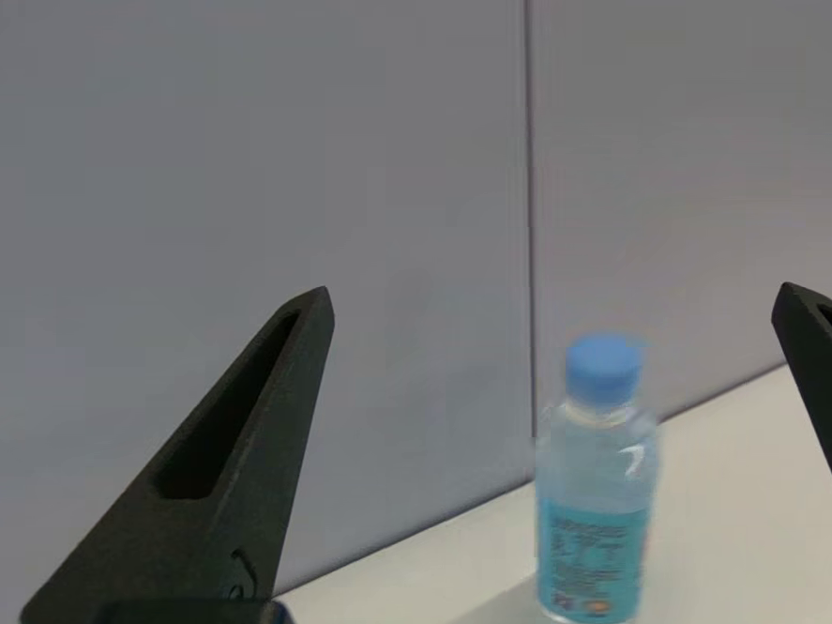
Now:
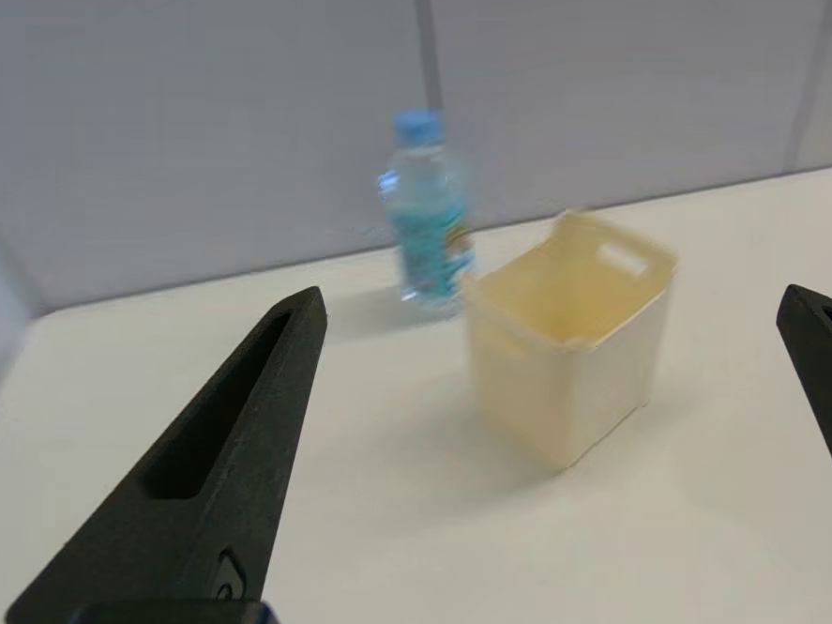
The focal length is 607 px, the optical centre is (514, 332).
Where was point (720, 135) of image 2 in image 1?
[825, 290]
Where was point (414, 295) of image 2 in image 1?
[572, 617]
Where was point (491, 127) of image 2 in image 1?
[600, 322]
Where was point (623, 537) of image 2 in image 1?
out of view
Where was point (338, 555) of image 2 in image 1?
out of view
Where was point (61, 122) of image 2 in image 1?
out of view
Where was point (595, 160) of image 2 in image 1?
[706, 342]
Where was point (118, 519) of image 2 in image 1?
on the gripper
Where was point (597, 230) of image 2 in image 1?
out of view
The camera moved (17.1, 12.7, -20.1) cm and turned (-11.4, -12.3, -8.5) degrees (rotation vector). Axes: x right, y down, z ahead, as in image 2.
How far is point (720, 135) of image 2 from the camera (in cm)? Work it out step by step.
Same point in image 1: (825, 290)
Lens distortion: small
With the camera's turn undone = (825, 290) rotated by (11.4, 12.3, 8.5) degrees = (1039, 216)
Disparity in x = 1039 - 720 = 319 px
Pixels from centre = 1039 - 514 = 525 px
Depth = (focal length × move right - pixels from centre × move ahead) / disparity = (607 × 17.1 - 525 × (-20.1)) / 319 = (10379.7 - (-10552.5)) / 319 = 20932.2 / 319 = 65.6 cm
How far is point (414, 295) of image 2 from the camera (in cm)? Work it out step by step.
Same point in image 1: (572, 617)
Lens distortion: small
With the camera's turn undone = (572, 617) rotated by (11.4, 12.3, 8.5) degrees = (666, 502)
Disparity in x = 666 - 414 = 252 px
Pixels from centre = 666 - 514 = 152 px
Depth = (focal length × move right - pixels from centre × move ahead) / disparity = (607 × 17.1 - 152 × (-20.1)) / 252 = (10379.7 - (-3055.2)) / 252 = 13434.9 / 252 = 53.3 cm
